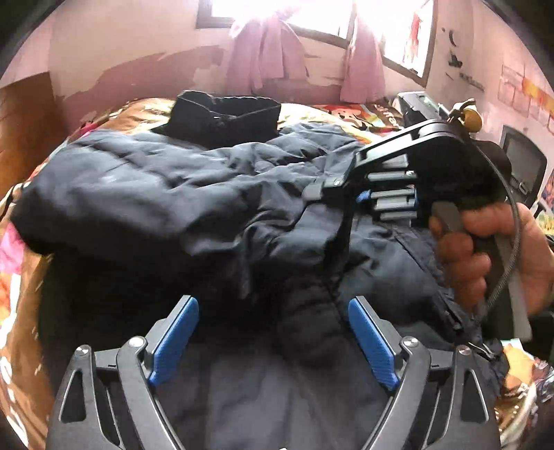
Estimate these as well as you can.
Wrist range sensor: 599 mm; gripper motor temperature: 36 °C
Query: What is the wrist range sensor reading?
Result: The wrist range sensor reads 599 mm.
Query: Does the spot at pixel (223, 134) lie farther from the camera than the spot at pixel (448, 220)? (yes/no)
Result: yes
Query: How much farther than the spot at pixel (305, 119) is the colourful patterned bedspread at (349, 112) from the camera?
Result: 49.3 centimetres
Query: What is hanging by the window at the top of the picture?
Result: Pink curtains
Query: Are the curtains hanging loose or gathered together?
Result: Gathered together
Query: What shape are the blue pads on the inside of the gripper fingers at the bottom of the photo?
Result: They are flat, narrow rectangles.
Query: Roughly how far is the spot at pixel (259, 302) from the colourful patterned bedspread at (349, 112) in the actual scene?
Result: 121.6 centimetres
